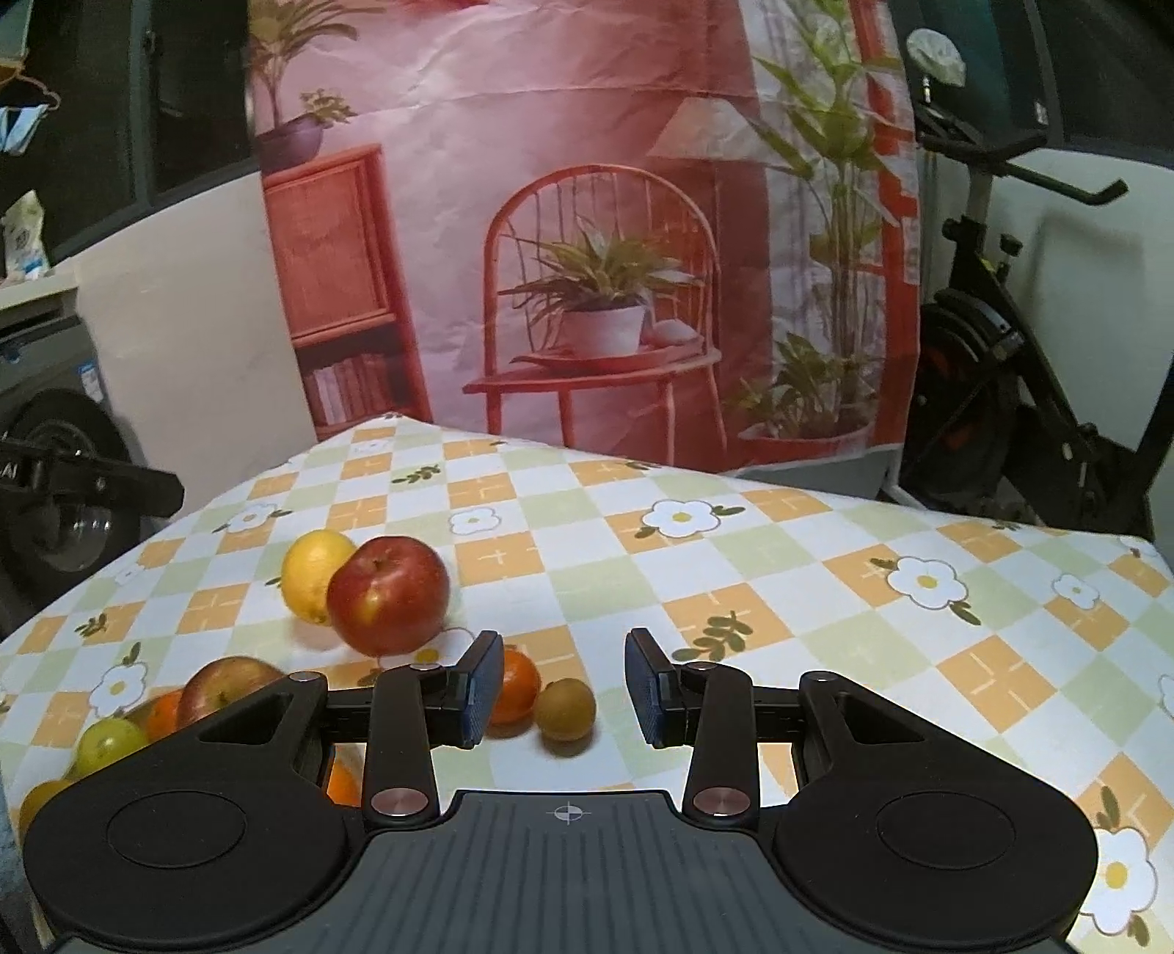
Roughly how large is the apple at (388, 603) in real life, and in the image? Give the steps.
Real span ≈ 6.3 cm
Edge pixels: (388, 536), (388, 654)
Span in pixels = 654 - 536 = 118 px
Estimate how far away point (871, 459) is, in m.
1.119
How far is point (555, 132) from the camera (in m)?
0.723
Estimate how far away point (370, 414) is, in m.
0.882
